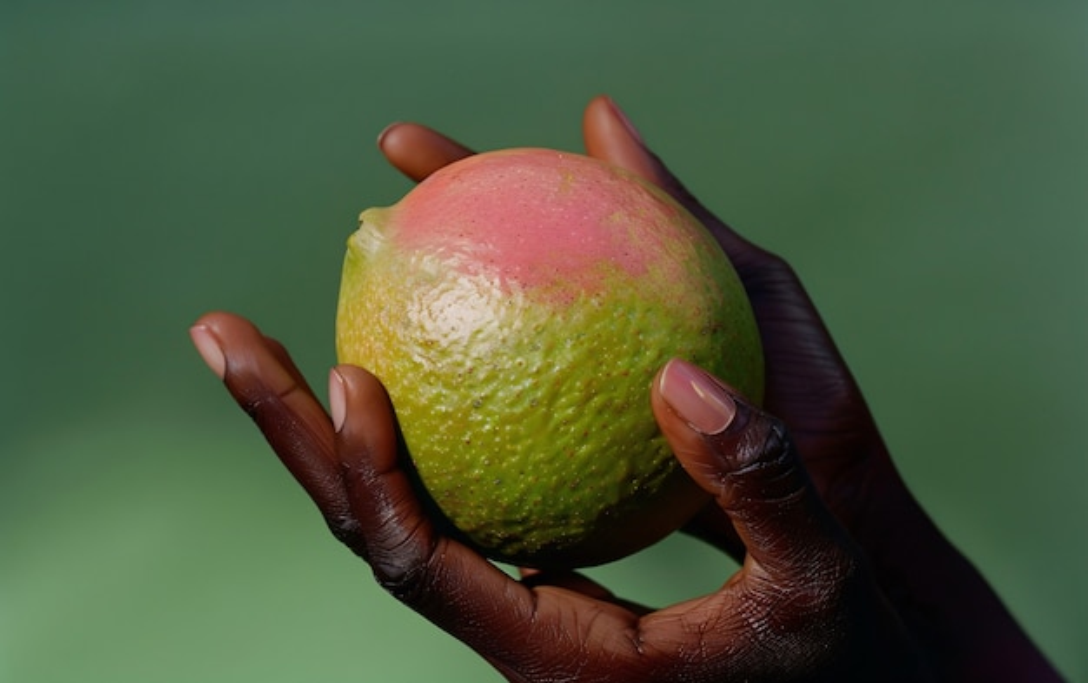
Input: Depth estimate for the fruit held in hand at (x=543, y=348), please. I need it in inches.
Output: 14.3
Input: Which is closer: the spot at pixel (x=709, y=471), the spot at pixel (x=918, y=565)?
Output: spot at pixel (x=709, y=471)
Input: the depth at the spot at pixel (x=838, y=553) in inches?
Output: 14.6
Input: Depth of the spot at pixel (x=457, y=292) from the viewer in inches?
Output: 14.5
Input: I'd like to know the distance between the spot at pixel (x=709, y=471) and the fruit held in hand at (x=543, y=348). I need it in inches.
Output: 1.7
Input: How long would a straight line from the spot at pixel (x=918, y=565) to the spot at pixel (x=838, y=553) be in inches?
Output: 4.6
